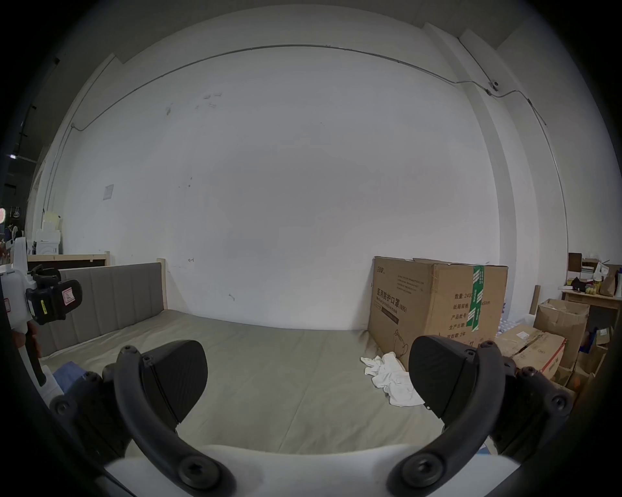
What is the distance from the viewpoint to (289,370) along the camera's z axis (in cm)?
66.0

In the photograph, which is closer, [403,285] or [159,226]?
[403,285]

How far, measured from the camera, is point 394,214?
1145 mm

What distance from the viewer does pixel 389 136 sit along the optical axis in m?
1.144

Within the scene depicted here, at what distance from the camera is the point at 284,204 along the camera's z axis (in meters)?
1.137

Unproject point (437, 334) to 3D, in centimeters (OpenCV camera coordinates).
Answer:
(47.1, 31.9, 53.2)

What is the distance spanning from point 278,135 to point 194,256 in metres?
1.035

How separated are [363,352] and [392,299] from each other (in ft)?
1.033

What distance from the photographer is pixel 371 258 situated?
3.757 ft

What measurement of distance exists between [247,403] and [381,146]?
1.602 metres

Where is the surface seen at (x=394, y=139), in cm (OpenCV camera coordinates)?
(62.7, -82.8, 114.4)

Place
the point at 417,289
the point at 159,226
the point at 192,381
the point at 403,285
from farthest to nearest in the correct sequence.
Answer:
the point at 159,226
the point at 403,285
the point at 417,289
the point at 192,381

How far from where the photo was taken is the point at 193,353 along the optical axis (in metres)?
0.070

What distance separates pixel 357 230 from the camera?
1.144m

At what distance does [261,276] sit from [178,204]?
851mm

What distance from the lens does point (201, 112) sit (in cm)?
112.7

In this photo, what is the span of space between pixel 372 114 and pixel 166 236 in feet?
6.063

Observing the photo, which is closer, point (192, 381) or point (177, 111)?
point (192, 381)

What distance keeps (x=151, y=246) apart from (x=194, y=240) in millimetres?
468

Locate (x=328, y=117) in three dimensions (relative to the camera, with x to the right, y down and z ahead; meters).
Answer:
(0.128, -0.982, 1.143)

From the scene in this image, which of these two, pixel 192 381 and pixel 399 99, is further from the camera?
pixel 399 99

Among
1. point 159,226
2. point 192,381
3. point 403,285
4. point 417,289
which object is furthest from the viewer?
point 159,226

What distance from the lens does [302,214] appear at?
1.139 meters
